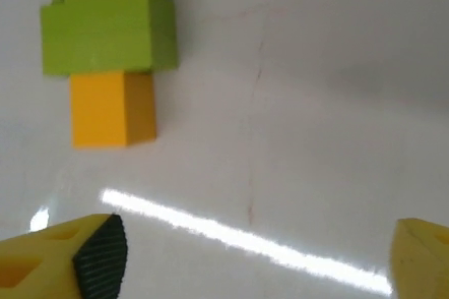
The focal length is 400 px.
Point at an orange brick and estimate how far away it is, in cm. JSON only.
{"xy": [111, 108], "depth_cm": 19.8}
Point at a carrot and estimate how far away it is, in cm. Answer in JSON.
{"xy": [106, 19], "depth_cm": 19.4}
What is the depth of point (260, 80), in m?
0.213
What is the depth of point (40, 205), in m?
0.246
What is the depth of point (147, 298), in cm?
22.9
